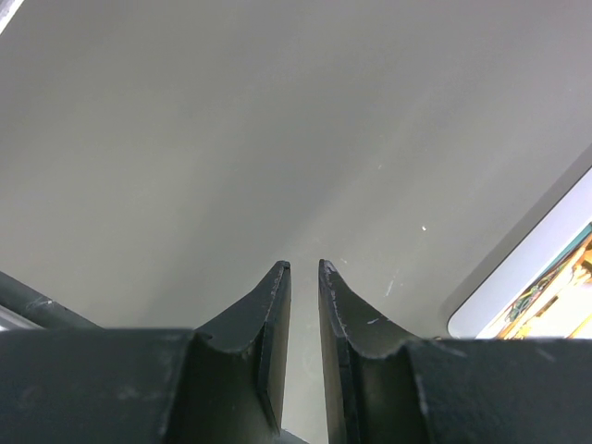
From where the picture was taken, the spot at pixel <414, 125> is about 0.283 m away.
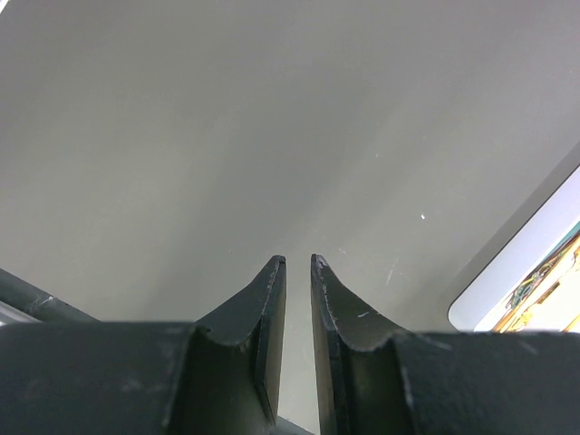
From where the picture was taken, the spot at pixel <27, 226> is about 0.252 m away.
